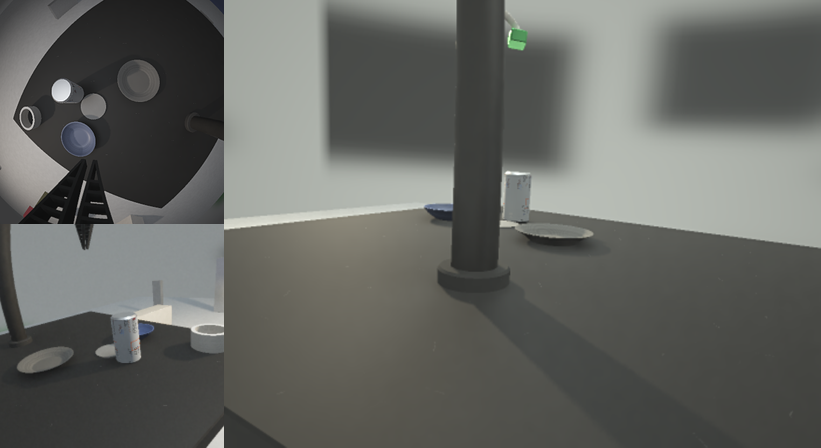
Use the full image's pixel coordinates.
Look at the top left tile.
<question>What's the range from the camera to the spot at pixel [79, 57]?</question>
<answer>36.4cm</answer>
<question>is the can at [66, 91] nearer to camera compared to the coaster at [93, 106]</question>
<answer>yes</answer>
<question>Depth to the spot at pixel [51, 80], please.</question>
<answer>37.0cm</answer>
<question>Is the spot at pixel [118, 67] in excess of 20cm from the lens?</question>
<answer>yes</answer>
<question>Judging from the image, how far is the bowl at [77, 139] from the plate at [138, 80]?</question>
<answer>31.1cm</answer>
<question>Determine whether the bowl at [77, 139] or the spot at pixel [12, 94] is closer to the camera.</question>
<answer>the bowl at [77, 139]</answer>
